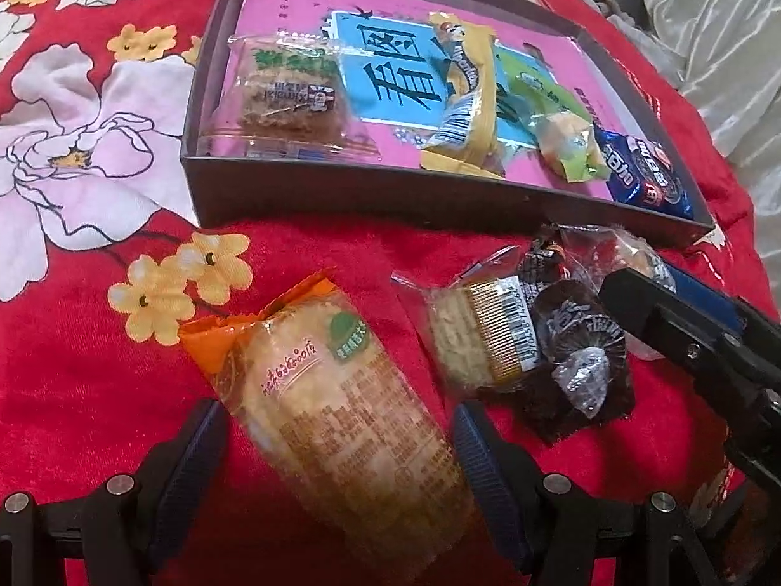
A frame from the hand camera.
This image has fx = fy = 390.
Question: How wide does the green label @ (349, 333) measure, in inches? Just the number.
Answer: 0.5

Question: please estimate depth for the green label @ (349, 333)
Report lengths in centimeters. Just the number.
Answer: 10.7

